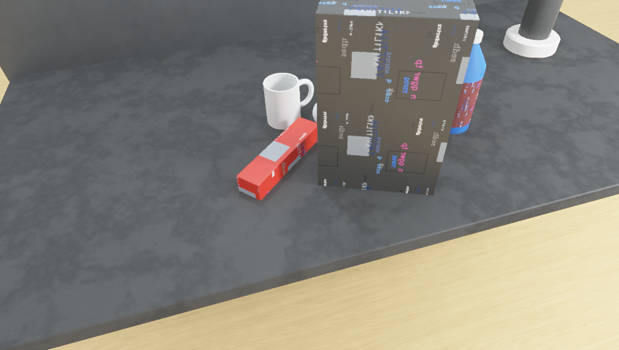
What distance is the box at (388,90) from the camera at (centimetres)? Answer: 55.3 cm
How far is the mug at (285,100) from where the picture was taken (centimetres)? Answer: 76.7 cm
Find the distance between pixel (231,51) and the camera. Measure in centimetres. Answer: 104.9 cm
